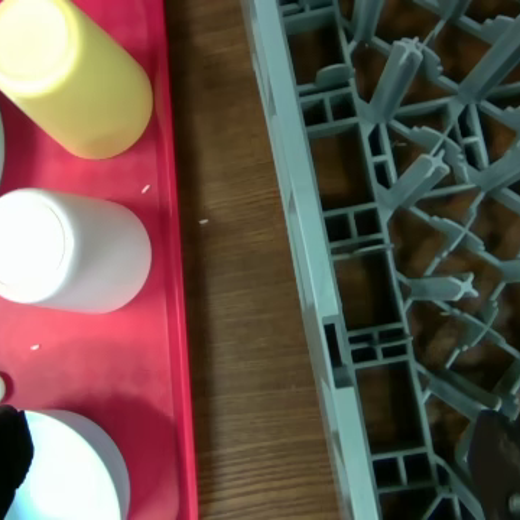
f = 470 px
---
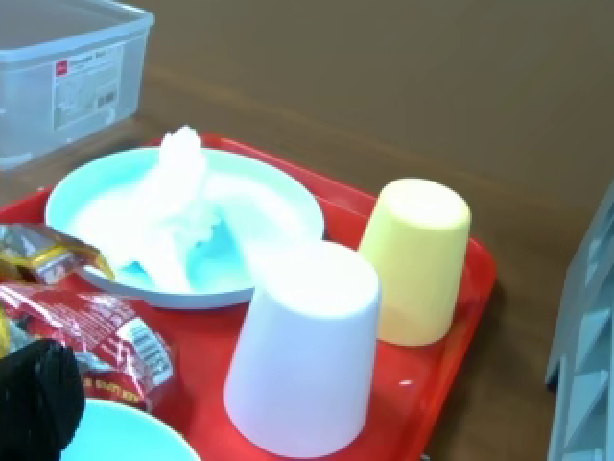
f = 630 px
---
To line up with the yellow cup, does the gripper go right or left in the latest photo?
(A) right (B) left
(A)
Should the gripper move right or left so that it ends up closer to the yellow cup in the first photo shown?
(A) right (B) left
(B)
